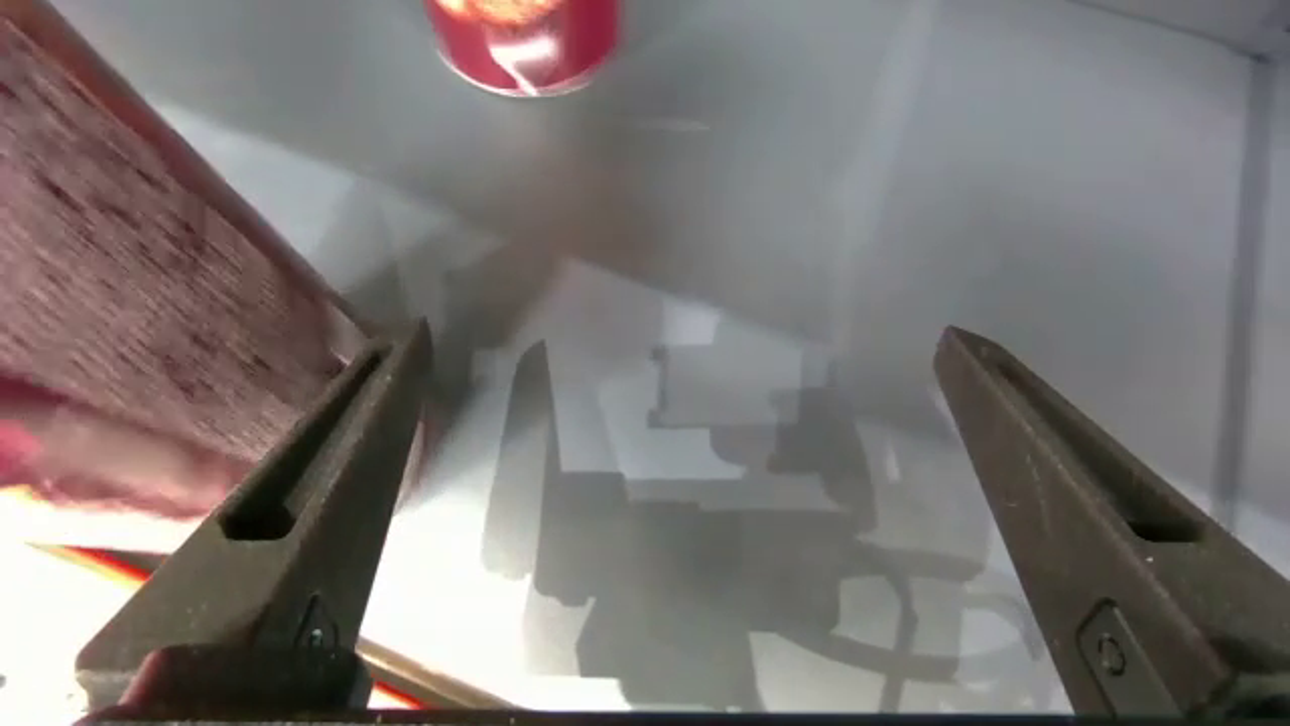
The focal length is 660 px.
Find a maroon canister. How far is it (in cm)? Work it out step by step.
Pixel: (527, 47)
Edges: (442, 48), (611, 48)
Size in pixels = 611 − 442 = 169 px
Actual size ≈ 5.7 cm
Distance from the camera = focal length × actual size / size in pixels = 660 × 5.7 / 169 = 22.3 cm
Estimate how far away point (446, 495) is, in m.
0.179
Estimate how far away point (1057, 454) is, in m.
0.087
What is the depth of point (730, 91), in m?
0.232
